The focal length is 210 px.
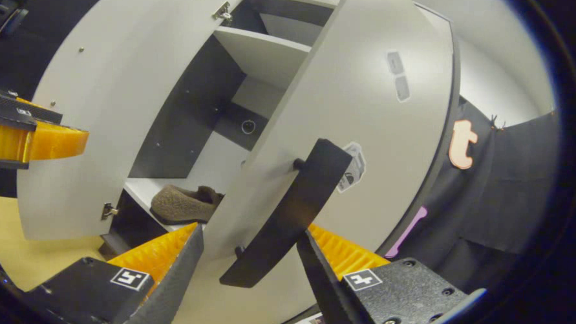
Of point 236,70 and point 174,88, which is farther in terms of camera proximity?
point 236,70

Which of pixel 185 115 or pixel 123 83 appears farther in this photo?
pixel 185 115

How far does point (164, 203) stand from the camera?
31.1 cm

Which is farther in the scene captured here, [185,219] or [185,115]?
[185,115]

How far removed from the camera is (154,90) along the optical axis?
1.018 feet

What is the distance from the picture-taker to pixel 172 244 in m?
0.105

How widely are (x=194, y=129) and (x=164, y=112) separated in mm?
147

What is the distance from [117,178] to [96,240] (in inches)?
13.94

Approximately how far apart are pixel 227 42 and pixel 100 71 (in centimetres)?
29.8

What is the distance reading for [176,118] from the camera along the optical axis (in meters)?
0.425

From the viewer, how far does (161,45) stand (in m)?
0.258

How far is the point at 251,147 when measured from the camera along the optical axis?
1.971 ft

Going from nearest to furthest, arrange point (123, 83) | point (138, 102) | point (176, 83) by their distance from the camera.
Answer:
1. point (123, 83)
2. point (138, 102)
3. point (176, 83)

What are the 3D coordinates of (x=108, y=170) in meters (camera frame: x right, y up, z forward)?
(-0.350, -0.029, 0.296)

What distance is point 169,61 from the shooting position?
0.983 feet

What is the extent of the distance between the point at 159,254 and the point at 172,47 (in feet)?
1.267

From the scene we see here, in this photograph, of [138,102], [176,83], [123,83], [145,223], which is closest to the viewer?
[123,83]

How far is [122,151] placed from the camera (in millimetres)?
309

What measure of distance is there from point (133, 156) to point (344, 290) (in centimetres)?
44.9

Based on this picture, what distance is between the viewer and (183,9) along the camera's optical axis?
23.8 cm

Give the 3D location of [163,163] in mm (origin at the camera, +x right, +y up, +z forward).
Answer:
(-325, -11, 472)

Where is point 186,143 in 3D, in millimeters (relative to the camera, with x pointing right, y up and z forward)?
(-281, 57, 524)

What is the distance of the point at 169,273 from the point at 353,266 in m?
0.093
